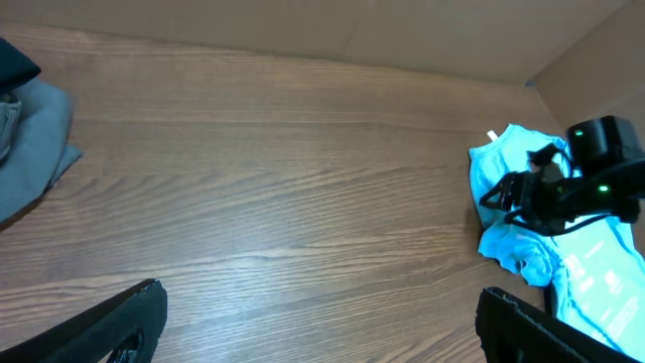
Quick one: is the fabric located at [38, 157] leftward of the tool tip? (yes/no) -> Yes.
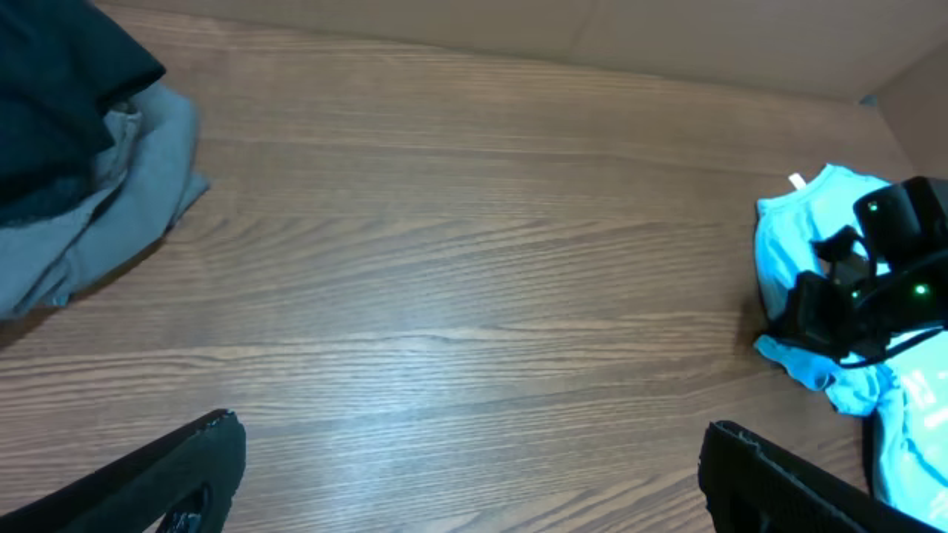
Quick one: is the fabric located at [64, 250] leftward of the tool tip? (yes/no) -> Yes.
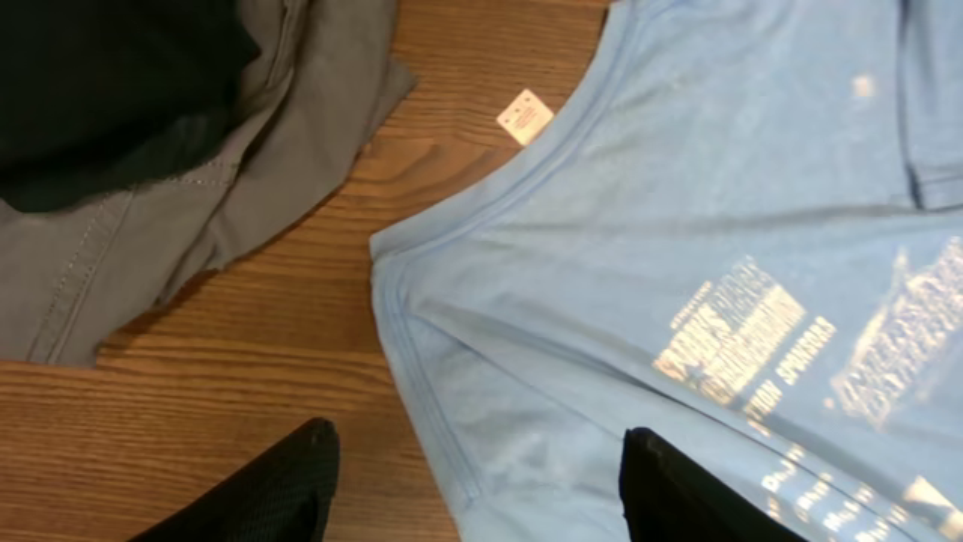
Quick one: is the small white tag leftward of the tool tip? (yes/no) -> No.
